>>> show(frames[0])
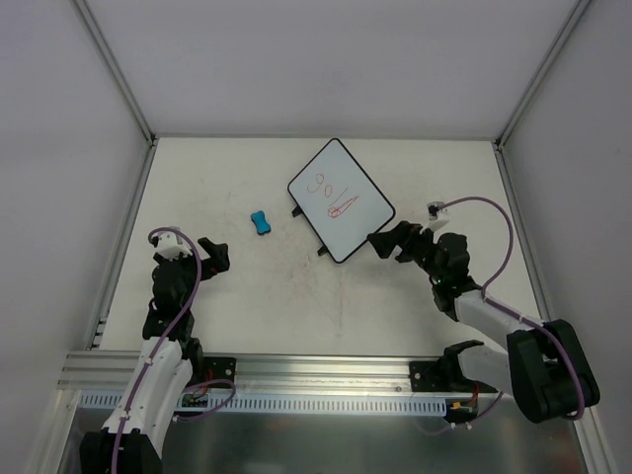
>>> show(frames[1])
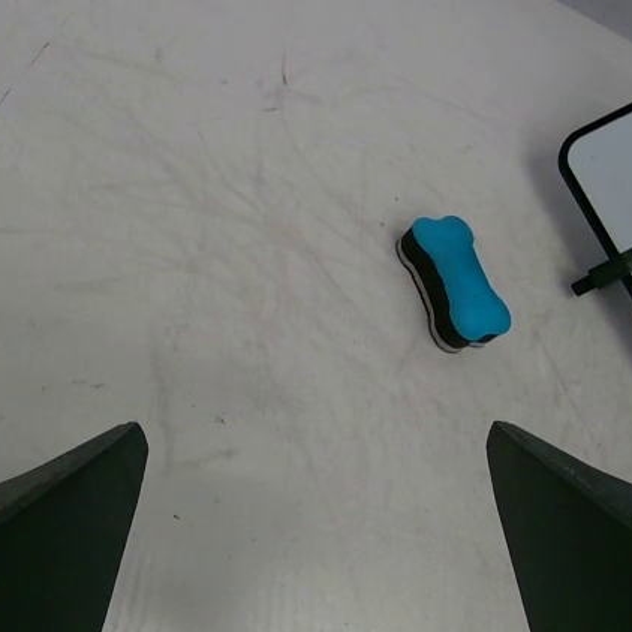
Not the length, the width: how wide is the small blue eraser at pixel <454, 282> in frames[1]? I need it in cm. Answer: 4 cm.
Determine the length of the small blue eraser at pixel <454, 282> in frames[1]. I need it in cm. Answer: 7 cm.
